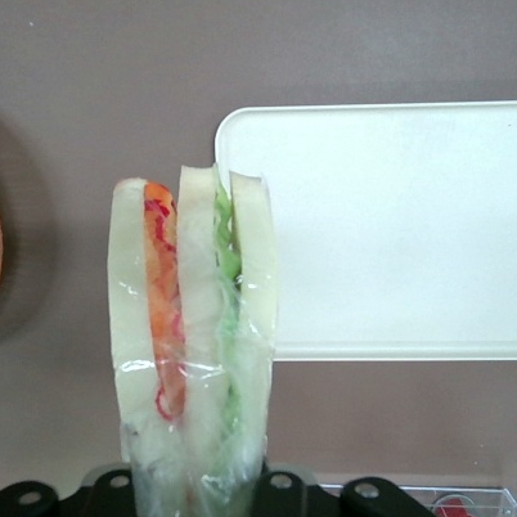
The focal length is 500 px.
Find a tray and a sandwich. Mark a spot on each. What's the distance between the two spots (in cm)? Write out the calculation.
Tray: pixel (422, 230), depth ≈ 50.4 cm
Sandwich: pixel (197, 377), depth ≈ 13.6 cm
Offset in the image plane ≈ 20.8 cm
Depth offset = 50.4 - 13.6 = 36.8 cm
Distance = √(offset in the image plane² + depth offset²) = √(20.8² + 36.8²) = 42.3 cm
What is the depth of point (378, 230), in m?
0.506
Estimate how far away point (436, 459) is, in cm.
58.2
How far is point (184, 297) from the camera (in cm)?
14.5
